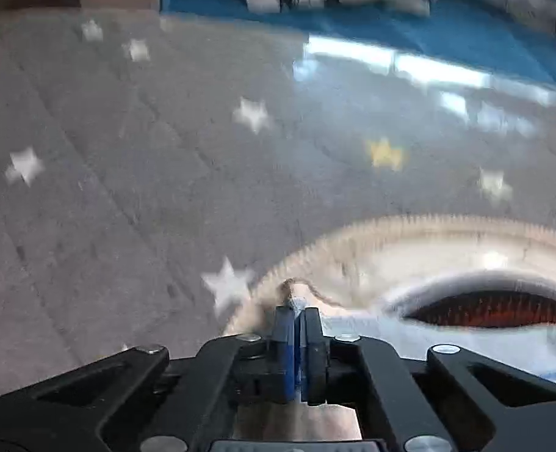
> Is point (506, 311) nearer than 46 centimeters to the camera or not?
Yes
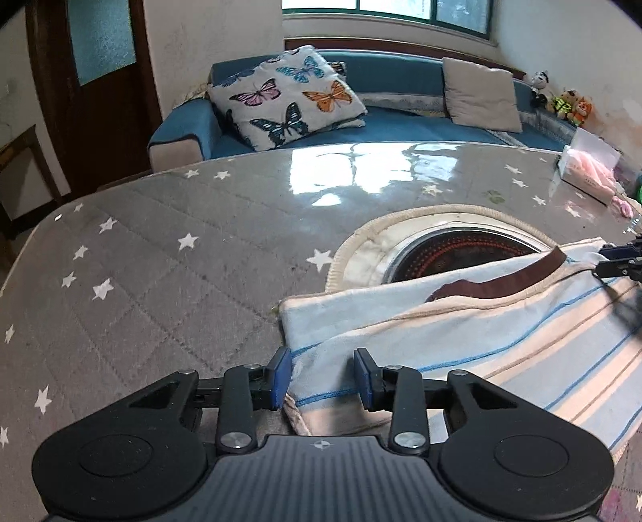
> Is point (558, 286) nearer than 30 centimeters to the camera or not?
Yes
